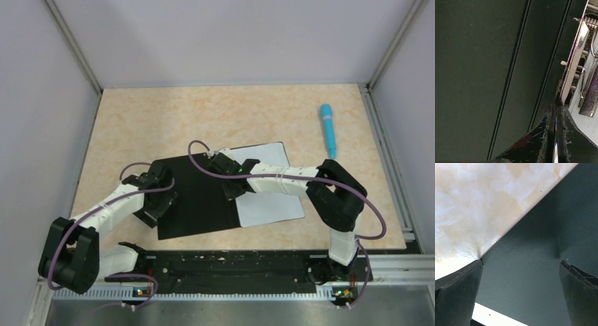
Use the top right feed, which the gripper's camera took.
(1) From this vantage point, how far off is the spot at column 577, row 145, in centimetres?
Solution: I'd say 8.7cm.
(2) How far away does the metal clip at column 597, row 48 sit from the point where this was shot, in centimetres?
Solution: Somewhere near 13.8cm.
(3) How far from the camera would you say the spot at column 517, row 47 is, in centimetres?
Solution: 14.4cm or so.
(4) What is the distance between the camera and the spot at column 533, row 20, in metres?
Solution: 0.137m from the camera.
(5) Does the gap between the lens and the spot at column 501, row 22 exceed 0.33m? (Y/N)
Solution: N
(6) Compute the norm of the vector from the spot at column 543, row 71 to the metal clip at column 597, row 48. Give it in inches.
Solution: They're about 1.3in apart.
